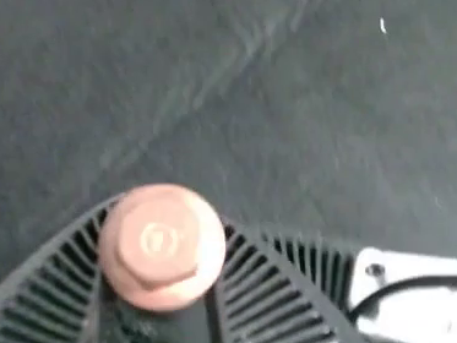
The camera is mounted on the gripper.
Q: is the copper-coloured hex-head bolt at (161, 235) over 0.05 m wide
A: no
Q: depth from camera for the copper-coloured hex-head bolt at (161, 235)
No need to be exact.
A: 10 cm
